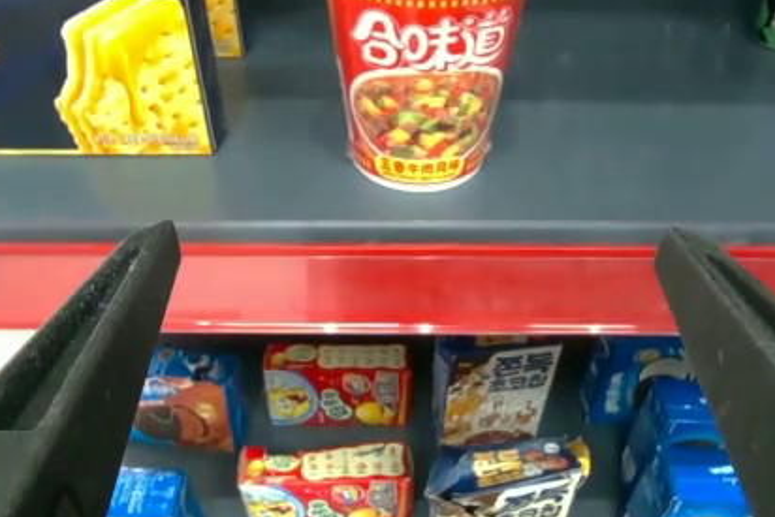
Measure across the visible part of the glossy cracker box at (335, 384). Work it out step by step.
Physical size: about 14.9 cm
Opposite edges: (265, 383), (410, 386)
Size in pixels = sqrt((410 - 265)^2 + (386 - 383)^2) = 145 px
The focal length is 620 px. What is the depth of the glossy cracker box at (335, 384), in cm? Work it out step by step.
Depth = focal length * physical size / size in pixels = 620 * 14.9 / 145 = 63.7 cm
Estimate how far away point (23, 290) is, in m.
0.27
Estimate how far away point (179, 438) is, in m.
0.64
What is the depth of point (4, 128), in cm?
30.2
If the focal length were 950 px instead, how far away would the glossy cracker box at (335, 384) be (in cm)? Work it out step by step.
Depth = focal length * physical size / size in pixels = 950 * 14.9 / 145 = 97.6 cm
